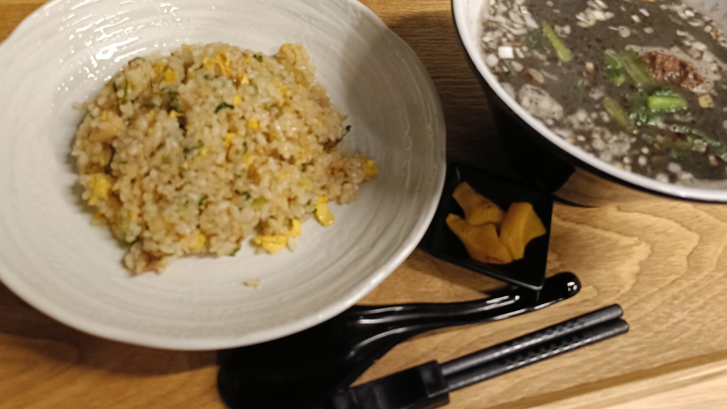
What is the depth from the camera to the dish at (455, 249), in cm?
34.3
